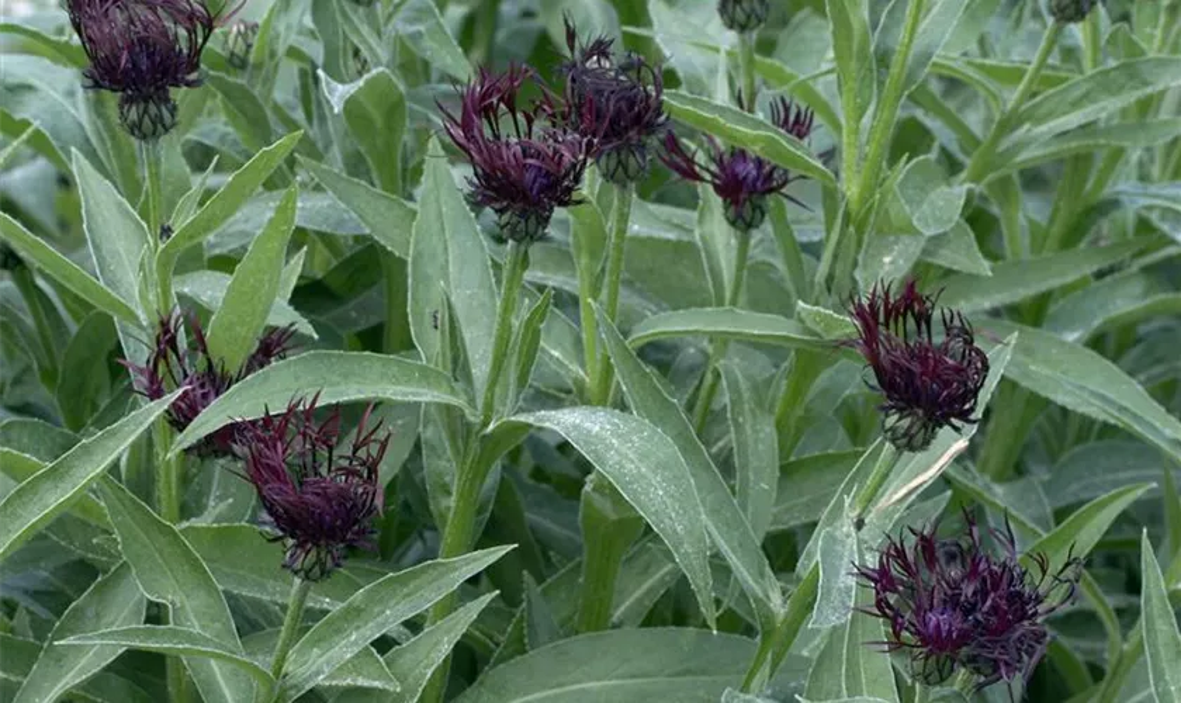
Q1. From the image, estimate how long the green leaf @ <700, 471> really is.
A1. About 3.6 in

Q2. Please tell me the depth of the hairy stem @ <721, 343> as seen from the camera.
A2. About 31.7 in

